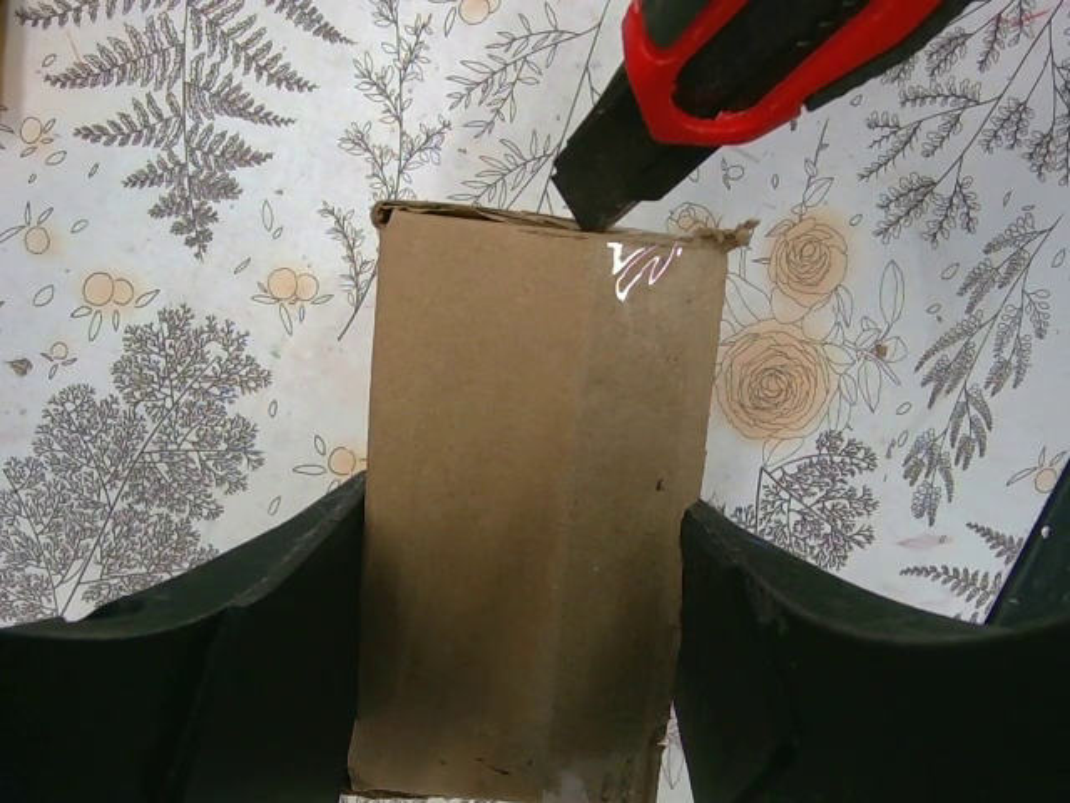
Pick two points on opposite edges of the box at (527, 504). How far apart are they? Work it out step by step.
Actual span ≈ 5.7 cm
Edges: (368, 498), (683, 511)
Span in pixels = sqrt((683 - 368)^2 + (511 - 498)^2) = 315 px
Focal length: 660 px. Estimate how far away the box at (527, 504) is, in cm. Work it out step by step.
Distance from the camera = focal length * actual span / span in pixels = 660 * 5.7 / 315 = 11.9 cm
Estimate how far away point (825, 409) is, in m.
0.22
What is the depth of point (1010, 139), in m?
0.21
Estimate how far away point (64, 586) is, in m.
0.22
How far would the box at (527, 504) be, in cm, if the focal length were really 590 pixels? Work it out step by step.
Distance from the camera = focal length * actual span / span in pixels = 590 * 5.7 / 315 = 10.7 cm
